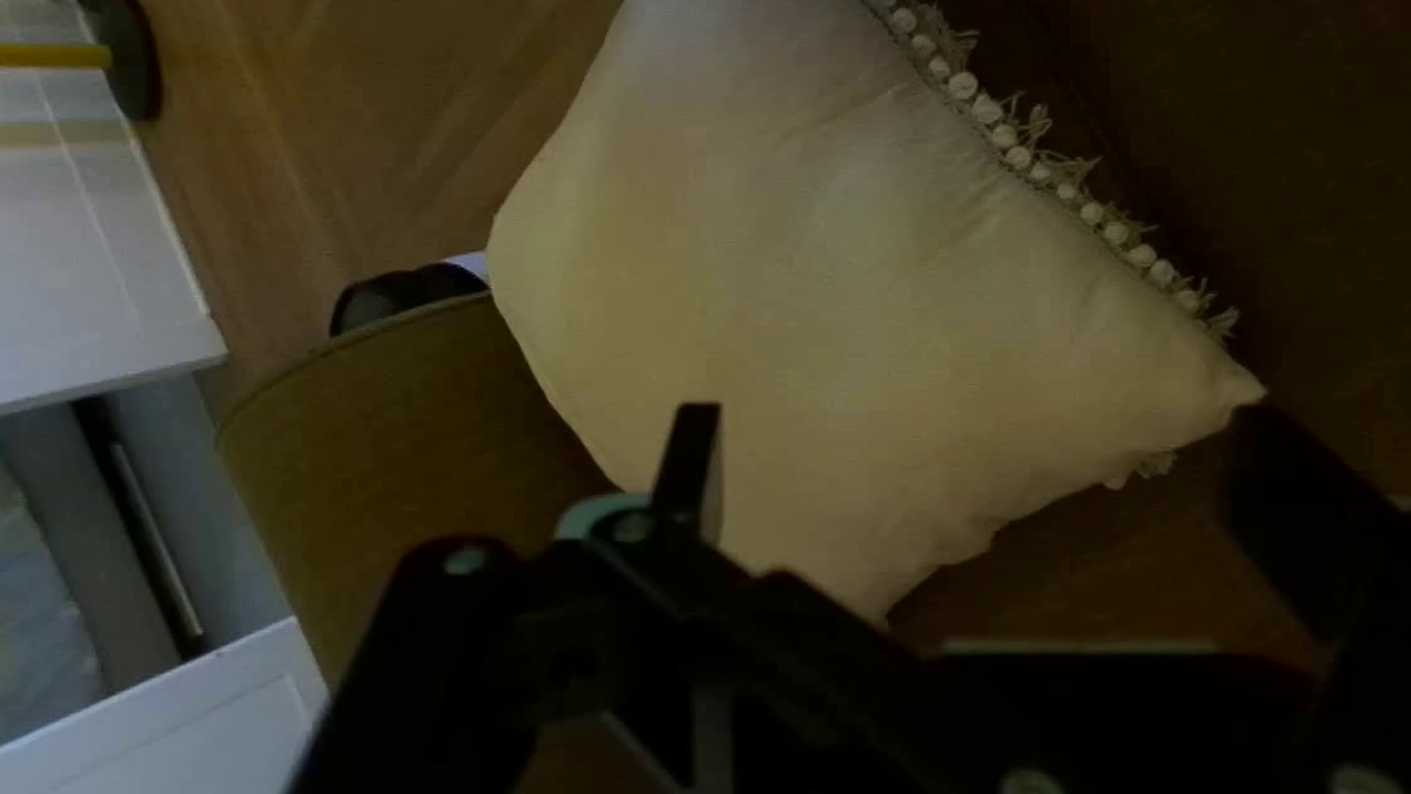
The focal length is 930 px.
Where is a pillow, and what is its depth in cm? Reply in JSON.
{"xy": [839, 252], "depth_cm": 52.2}
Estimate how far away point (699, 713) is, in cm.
9.7
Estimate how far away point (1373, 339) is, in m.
0.522
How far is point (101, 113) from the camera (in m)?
2.888
